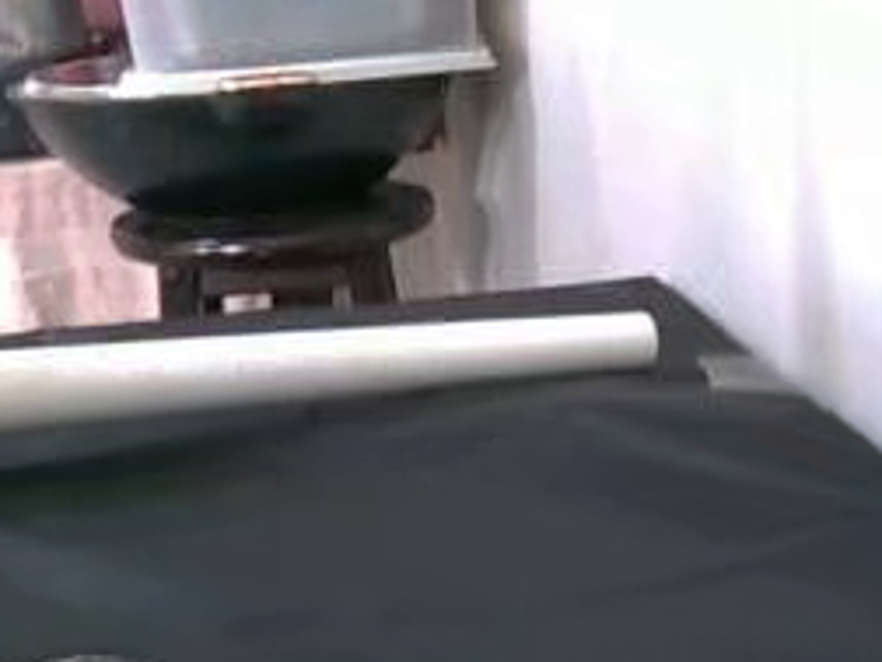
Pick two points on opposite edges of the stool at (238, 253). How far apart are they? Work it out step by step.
True size ≈ 21.1 cm
Opposite edges: (139, 261), (394, 242)
Apparent size = sqrt((394 - 139)^2 + (261 - 242)^2) = 256 px
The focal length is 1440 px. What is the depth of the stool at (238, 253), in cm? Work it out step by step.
Depth = focal length * true size / apparent size = 1440 * 21.1 / 256 = 118.7 cm
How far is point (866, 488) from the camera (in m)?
0.533
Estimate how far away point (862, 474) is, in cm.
54.4
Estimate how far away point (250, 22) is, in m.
1.089
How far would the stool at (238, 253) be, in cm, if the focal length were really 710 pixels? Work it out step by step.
Depth = focal length * true size / apparent size = 710 * 21.1 / 256 = 58.5 cm
